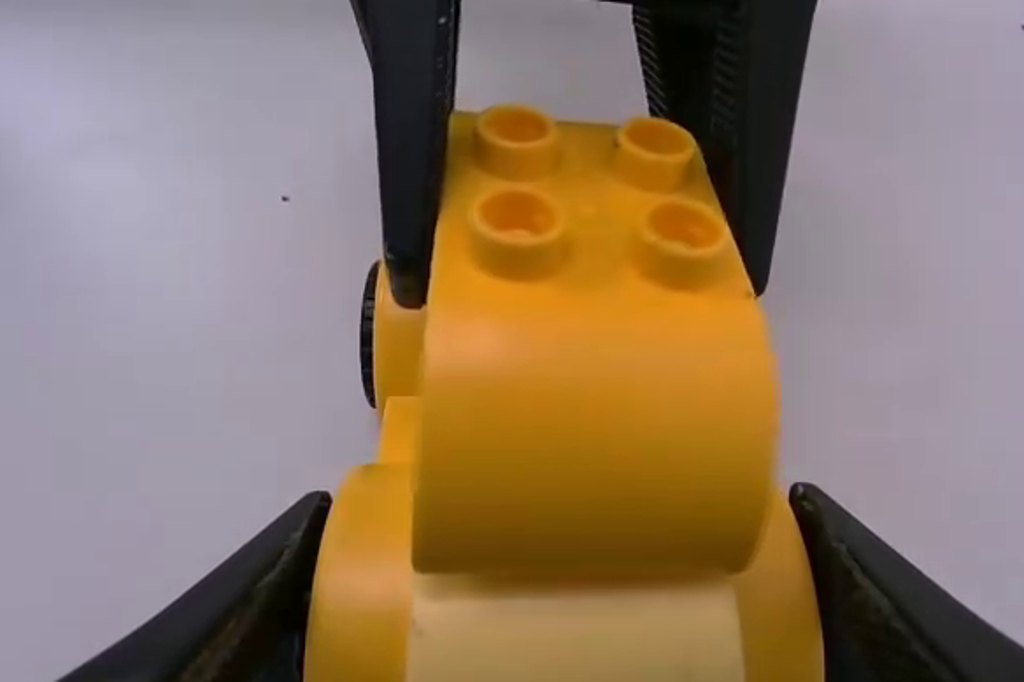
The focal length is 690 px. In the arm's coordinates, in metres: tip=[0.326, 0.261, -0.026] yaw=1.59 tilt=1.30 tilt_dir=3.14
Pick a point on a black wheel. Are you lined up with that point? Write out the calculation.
Black wheel: at (369, 372)
Going straight down, the gripper lands at: (564, 528)
Gap right in the picture ~ -0.032 m
Gap up in the picture ~ 0.025 m
Picture right, in the arm's axes = (cos(yaw), sin(yaw)) = (cos(1.59), sin(1.59)) = (-0.019, 1.000)
Picture up, in the arm's axes = (-sin(yaw), cos(yaw)) = (-1.000, -0.019)
Move = gap right * picture right + gap up * picture up = -0.032 * (-0.019, 1.000) + 0.025 * (-1.000, -0.019) = (-0.024, -0.032) m
New position = tip + move = (0.326, 0.261) + (-0.024, -0.032) = (0.302, 0.229) m
Distance to move = sqrt((-0.024)**2 + (-0.032)**2) = 0.040 m
Lined up (within 0.02 m)? 0.040 >= 0.02, so no
